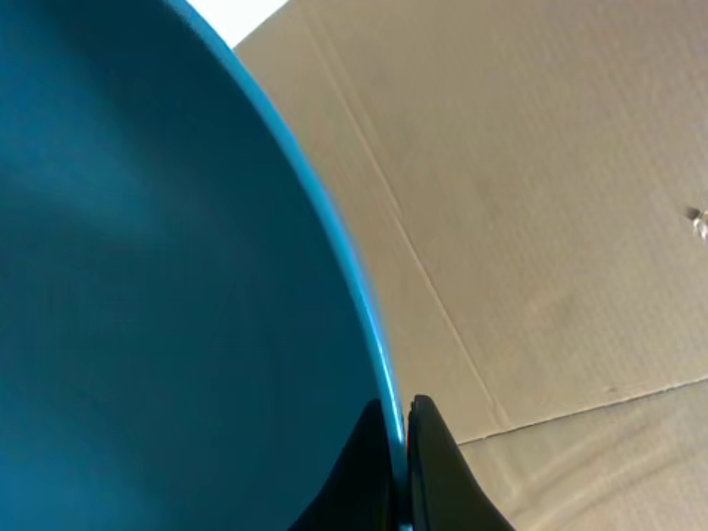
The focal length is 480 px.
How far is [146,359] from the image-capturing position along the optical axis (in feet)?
0.436

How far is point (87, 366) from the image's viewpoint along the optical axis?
13.7 cm

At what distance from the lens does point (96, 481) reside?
0.140 meters

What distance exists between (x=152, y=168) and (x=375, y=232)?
29.7cm

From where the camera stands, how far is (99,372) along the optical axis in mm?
137

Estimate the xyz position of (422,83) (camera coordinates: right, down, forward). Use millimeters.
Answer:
(52, -137, 356)

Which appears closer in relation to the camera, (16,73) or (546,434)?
(16,73)

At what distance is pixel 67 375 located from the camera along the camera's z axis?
0.138 metres

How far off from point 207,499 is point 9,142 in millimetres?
106

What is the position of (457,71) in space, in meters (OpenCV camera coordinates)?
(0.076, -0.141, 0.342)

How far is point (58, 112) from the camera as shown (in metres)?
0.119

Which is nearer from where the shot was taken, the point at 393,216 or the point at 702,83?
the point at 702,83

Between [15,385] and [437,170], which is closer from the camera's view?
[15,385]

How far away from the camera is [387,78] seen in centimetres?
36.7

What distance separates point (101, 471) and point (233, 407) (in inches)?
1.85

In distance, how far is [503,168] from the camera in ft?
1.140

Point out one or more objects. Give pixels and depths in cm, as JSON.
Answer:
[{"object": "dark-blue plate", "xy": [99, 266], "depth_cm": 13.0}]

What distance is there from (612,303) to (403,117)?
8.32 inches
